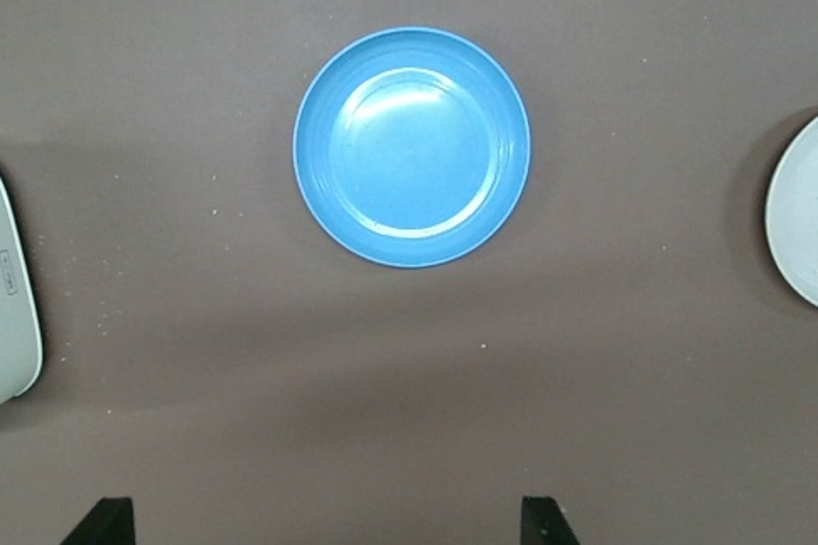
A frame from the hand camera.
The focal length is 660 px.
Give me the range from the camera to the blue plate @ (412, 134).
It's 55.7 cm away.
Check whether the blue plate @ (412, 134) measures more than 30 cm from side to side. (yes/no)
No
